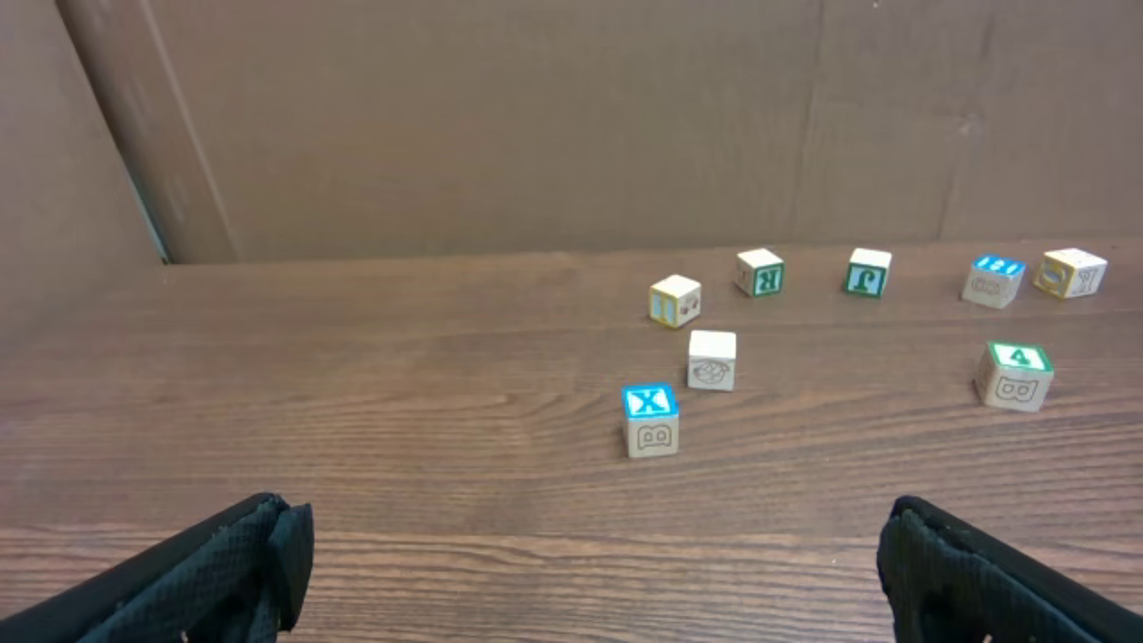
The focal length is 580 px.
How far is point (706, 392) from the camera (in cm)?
39.8
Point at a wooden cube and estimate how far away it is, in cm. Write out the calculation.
Position in the image: (1013, 372)
Edges: (1010, 407), (1018, 345)
Size in pixels = √((1018 − 1010)² + (407 − 345)²) = 63 px
Actual size ≈ 3.9 cm
Distance from the camera = focal length × actual size ÷ size in pixels = 580 × 3.9 ÷ 63 = 35.9 cm
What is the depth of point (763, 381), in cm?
40.4
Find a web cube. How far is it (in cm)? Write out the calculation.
Position in the image: (649, 399)
Edges: (649, 385), (652, 456)
Size in pixels = √((652 − 649)² + (456 − 385)²) = 71 px
Actual size ≈ 4.2 cm
Distance from the camera = focal length × actual size ÷ size in pixels = 580 × 4.2 ÷ 71 = 34.3 cm
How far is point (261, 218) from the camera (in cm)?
69.8
